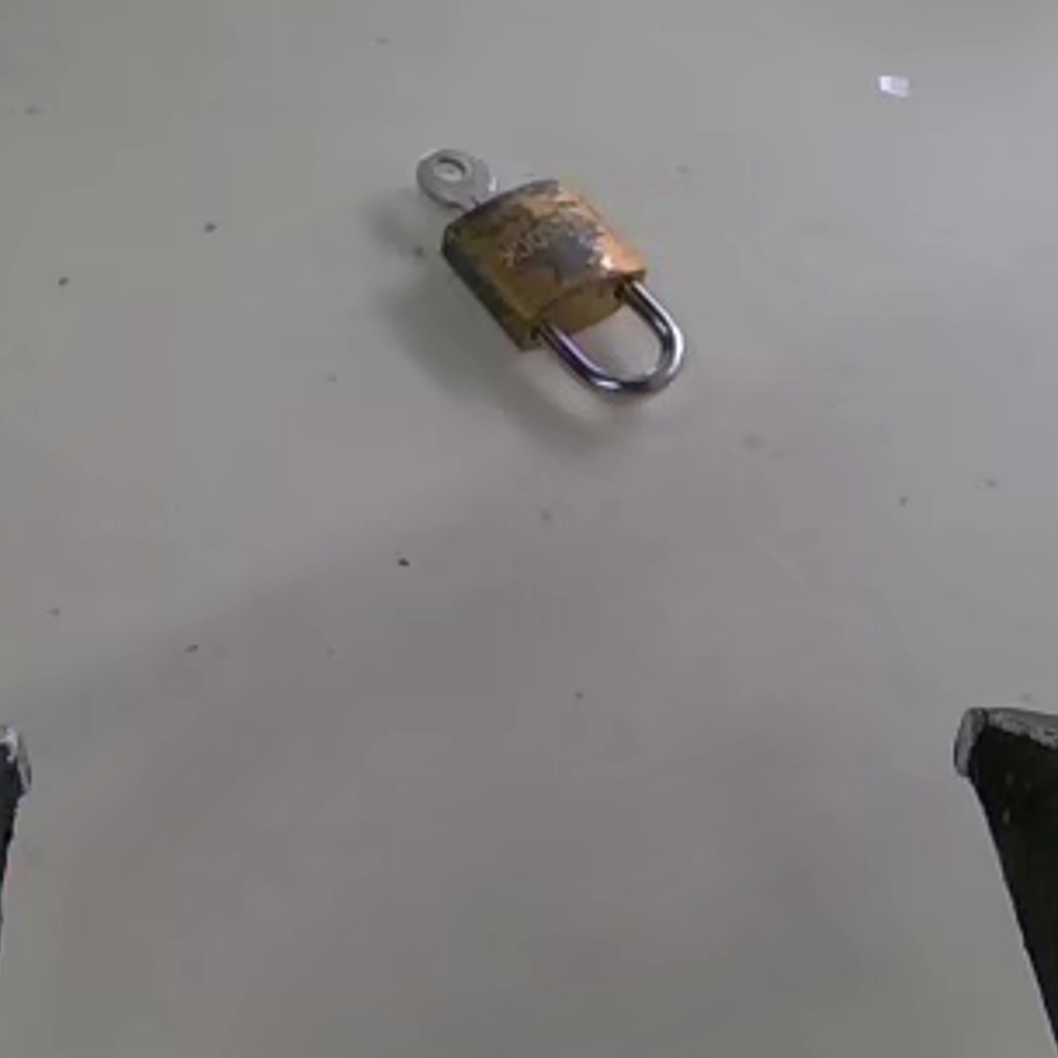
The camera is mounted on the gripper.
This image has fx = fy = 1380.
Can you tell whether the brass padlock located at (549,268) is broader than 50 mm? Nope.
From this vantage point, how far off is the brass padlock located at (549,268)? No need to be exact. Approximately 21 cm.
